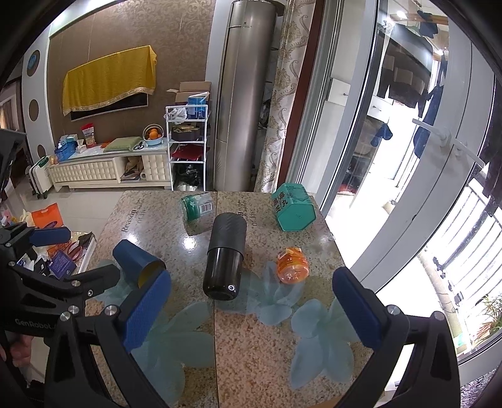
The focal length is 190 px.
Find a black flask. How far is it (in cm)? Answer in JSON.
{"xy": [224, 254], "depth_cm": 34.7}
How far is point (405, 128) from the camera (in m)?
1.442
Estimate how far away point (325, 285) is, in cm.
39.7
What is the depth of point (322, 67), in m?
1.003
